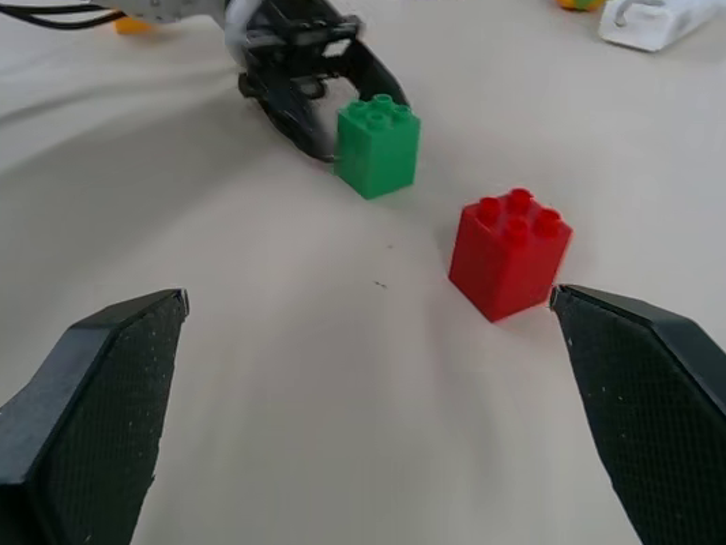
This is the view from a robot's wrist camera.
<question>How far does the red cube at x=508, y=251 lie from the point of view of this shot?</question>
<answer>around 20.6 cm</answer>
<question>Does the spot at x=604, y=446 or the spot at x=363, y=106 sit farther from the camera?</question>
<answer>the spot at x=363, y=106</answer>
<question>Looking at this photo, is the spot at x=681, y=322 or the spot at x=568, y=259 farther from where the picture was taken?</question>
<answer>the spot at x=568, y=259</answer>
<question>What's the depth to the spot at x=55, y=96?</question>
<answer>around 37.3 cm</answer>
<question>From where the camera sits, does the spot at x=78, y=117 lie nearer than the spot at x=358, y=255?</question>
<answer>no</answer>
